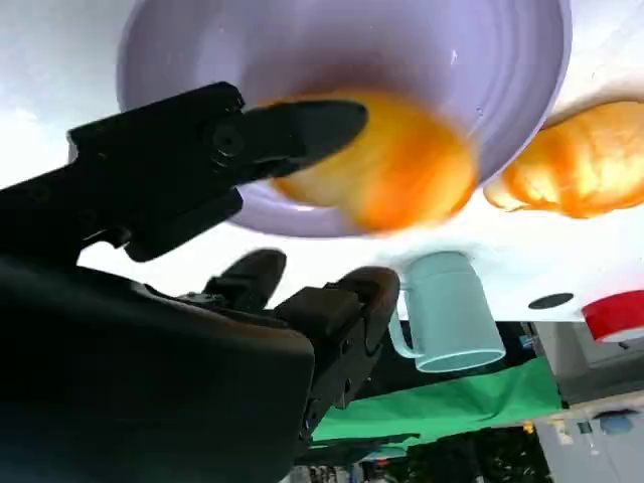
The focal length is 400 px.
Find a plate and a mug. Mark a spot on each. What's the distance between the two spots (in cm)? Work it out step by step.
Plate: pixel (484, 62), depth ≈ 18.0 cm
Mug: pixel (455, 332), depth ≈ 32.4 cm
Offset across the image ≈ 16.0 cm
Depth offset = 32.4 − 18.0 = 14.4 cm
Distance = √(offset across the image² + depth offset²) = √(16.0² + 14.4²) = 21.5 cm
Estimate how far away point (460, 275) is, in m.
0.356
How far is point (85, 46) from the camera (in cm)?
16.3
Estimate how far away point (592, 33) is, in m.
0.182
